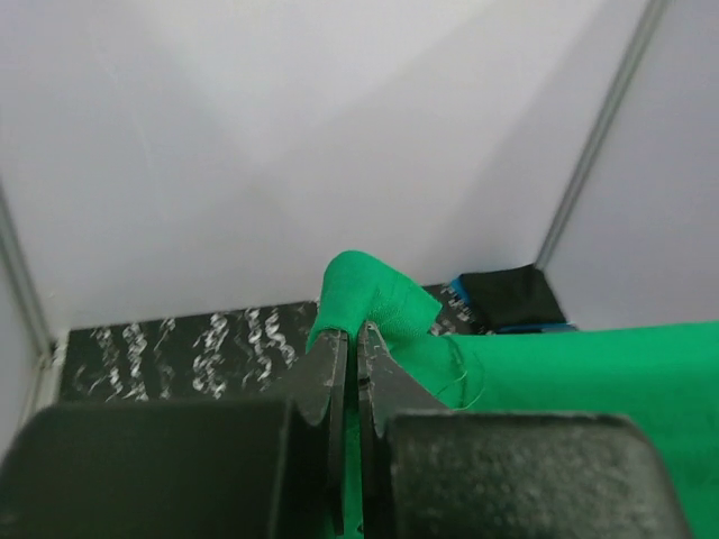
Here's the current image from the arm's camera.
foreground pick, point (590, 204) vs point (699, 186) - point (699, 186)
